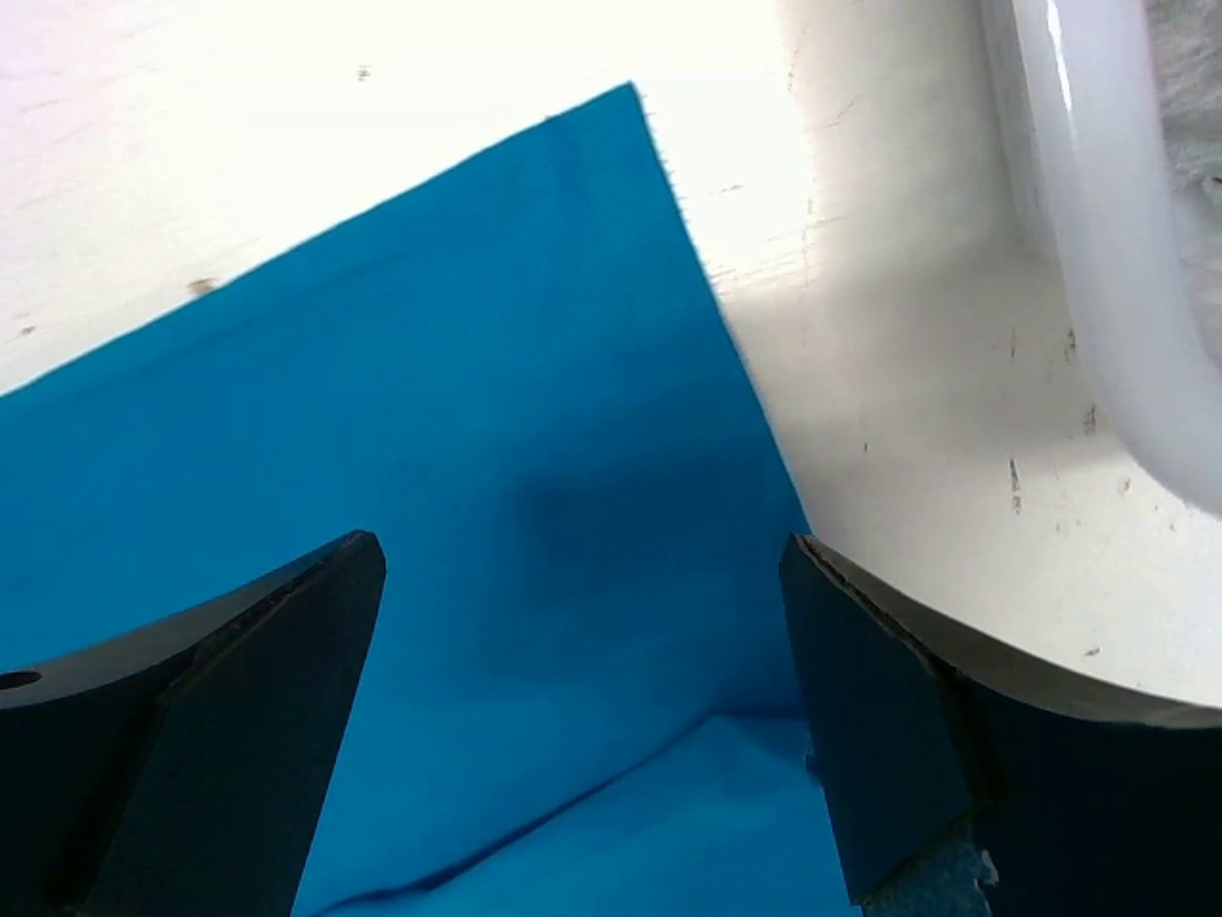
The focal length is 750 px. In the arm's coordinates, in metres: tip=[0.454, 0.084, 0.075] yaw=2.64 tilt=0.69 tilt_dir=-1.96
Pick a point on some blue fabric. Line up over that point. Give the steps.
Blue fabric: pixel (489, 377)
Spot straight below the gripper: (609, 485)
Offset right in the image ~ -0.033 m
Offset up in the image ~ 0.029 m
Image right, in the arm's axes = (cos(yaw), sin(yaw)) = (cos(2.64), sin(2.64)) = (-0.877, 0.481)
Image up, in the arm's axes = (-sin(yaw), cos(yaw)) = (-0.481, -0.877)
Move = offset right * image right + offset up * image up = -0.033 * (-0.877, 0.481) + 0.029 * (-0.481, -0.877) = (0.015, -0.041) m
Goal = tip + move = (0.454, 0.084) + (0.015, -0.041) = (0.469, 0.043) m
Length of the move = sqrt(0.015**2 + (-0.041)**2) = 0.044 m
Lined up already (within 0.02 m)? 0.044 >= 0.02, so no
